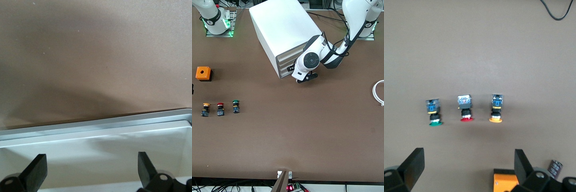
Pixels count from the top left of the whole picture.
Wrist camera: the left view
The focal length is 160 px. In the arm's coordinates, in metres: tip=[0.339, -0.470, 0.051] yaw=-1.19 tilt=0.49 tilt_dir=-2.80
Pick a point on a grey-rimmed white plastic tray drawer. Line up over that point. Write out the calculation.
Grey-rimmed white plastic tray drawer: pixel (94, 130)
Where the gripper would land: (95, 126)
Gap right in the picture ≈ -0.002 m
Gap up in the picture ≈ -0.006 m
Picture right, in the arm's axes = (cos(yaw), sin(yaw)) = (cos(-1.19), sin(-1.19)) = (0.372, -0.928)
Picture up, in the arm's axes = (-sin(yaw), cos(yaw)) = (0.928, 0.372)
Move = gap right · picture right + gap up · picture up = -0.002 · (0.372, -0.928) + (-0.006) · (0.928, 0.372) = (-0.006, 0.000) m
New position = tip + move = (0.339, -0.470) + (-0.006, 0.000) = (0.333, -0.470) m
Distance to move = √((-0.006)² + 0.000²) = 0.006 m
Lined up to begin with (within 0.02 m)? 0.006 < 0.02, so yes
